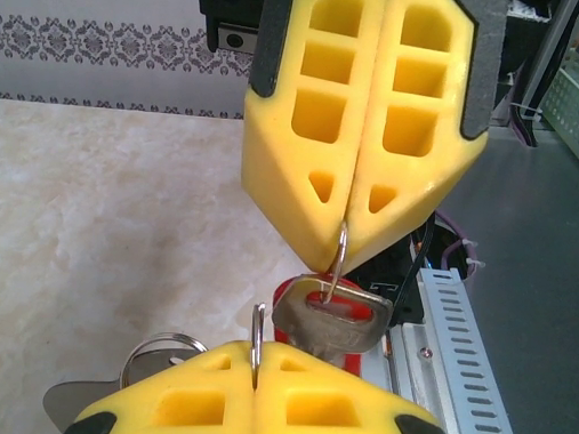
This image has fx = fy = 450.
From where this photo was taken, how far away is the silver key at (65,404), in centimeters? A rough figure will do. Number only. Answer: 33
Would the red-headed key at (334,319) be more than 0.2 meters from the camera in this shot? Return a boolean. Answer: False
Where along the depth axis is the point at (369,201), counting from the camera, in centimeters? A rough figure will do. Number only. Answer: 9
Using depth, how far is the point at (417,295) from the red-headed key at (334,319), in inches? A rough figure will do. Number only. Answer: 14
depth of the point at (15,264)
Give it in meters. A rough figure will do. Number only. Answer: 0.42
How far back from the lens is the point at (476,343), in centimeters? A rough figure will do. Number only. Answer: 41
